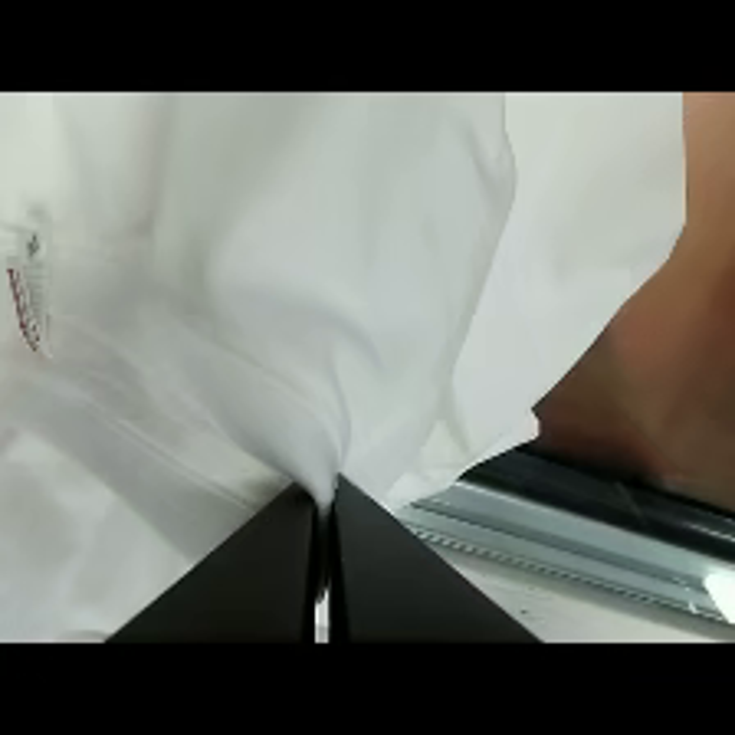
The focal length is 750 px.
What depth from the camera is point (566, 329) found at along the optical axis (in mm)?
333

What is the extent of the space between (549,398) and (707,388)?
0.242 ft

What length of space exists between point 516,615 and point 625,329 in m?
0.16

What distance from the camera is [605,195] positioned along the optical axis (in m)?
0.31

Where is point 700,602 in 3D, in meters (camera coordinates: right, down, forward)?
(0.208, 0.106, 0.413)

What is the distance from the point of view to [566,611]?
1.331 ft

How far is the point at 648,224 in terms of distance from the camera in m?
0.32

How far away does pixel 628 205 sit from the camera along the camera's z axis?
31.2 cm

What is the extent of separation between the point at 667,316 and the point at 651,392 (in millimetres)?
38

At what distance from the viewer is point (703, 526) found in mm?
393

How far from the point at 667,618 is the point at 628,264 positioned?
0.674 ft

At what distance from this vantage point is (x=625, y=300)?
0.33 m

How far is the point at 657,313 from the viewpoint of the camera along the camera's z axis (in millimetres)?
339

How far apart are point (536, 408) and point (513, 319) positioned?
0.05 m

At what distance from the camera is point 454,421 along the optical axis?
339mm

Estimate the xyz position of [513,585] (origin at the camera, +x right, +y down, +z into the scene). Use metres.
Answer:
(0.103, 0.094, 0.399)

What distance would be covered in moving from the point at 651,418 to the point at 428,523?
0.12 meters

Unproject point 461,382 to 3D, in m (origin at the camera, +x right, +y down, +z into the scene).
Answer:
(0.063, -0.011, 0.334)
